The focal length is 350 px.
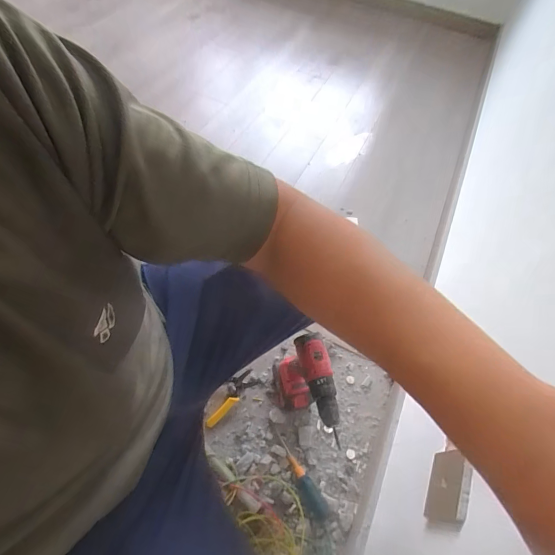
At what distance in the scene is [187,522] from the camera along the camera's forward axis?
1.565ft

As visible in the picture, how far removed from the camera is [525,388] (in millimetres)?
177

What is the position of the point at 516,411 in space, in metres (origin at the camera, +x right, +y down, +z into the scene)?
(0.117, 0.066, 0.173)

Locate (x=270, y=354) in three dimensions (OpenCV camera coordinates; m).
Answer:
(-0.018, 0.200, 0.895)

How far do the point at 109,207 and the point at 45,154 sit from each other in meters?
0.048

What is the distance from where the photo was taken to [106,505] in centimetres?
31.8

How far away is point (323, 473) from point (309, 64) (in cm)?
167.7

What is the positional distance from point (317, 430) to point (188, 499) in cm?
38.0

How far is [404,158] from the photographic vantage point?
1.735 meters

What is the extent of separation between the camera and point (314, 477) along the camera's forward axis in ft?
2.428

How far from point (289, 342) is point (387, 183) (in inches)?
47.10

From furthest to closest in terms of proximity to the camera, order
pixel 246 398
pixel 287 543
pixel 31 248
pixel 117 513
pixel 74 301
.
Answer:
pixel 246 398 > pixel 287 543 > pixel 117 513 > pixel 74 301 > pixel 31 248

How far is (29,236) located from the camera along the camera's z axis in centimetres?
18.7

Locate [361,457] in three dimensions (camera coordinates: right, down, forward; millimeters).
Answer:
(186, 401, 772)

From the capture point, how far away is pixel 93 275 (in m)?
0.235

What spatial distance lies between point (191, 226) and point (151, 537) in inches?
18.08

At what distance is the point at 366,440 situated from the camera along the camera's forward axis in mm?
792

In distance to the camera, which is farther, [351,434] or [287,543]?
[351,434]

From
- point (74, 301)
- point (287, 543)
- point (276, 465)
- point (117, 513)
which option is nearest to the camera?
point (74, 301)

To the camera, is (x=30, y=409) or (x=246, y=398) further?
(x=246, y=398)

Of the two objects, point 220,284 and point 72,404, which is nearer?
point 72,404

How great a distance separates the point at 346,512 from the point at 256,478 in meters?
0.196

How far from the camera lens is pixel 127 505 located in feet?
1.533
